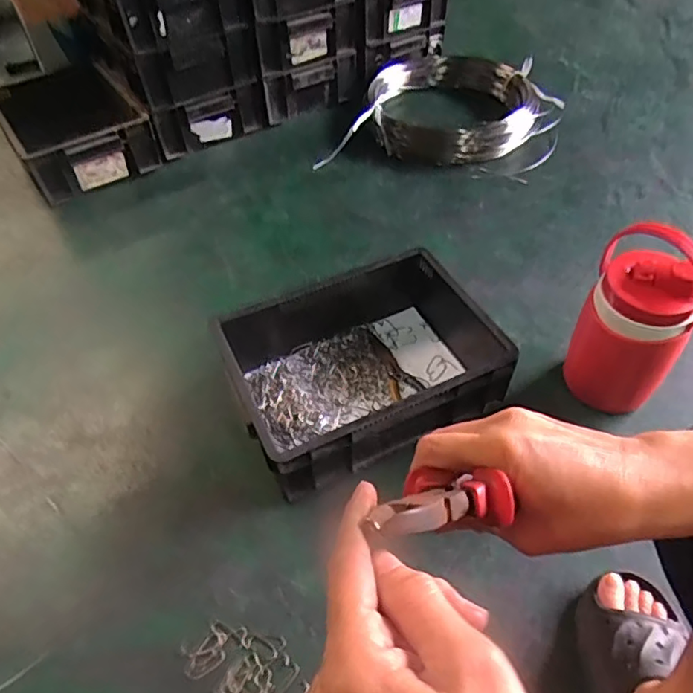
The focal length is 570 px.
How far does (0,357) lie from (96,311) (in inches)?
5.98

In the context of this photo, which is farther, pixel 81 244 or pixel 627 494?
pixel 81 244

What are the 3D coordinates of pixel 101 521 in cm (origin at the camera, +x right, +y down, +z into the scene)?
(-29.6, 21.2, 69.5)

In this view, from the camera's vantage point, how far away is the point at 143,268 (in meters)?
0.995

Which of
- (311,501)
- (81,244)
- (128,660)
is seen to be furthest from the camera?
(81,244)

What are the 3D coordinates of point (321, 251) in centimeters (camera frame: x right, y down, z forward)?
(-4.5, -17.5, 105.5)

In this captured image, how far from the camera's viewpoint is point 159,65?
110.6 centimetres

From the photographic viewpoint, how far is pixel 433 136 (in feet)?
3.929

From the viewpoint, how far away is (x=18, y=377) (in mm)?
860

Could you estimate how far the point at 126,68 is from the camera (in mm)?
1151

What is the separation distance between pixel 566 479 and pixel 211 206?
1038mm

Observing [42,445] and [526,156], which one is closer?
[42,445]

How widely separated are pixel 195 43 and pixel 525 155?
0.695 meters

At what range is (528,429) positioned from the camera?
277mm

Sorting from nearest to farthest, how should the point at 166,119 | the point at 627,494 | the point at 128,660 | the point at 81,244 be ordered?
the point at 627,494, the point at 128,660, the point at 81,244, the point at 166,119

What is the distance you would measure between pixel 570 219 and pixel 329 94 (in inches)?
25.02

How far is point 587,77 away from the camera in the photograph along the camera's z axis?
4.856ft

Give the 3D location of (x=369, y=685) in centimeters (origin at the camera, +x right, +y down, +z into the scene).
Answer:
(0.7, 10.1, 17.0)

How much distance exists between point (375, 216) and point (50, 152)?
62.6cm

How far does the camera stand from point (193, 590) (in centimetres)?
64.6

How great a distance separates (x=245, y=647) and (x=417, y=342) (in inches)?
18.93

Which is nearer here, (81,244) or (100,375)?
(100,375)

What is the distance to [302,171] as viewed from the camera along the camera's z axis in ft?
3.917
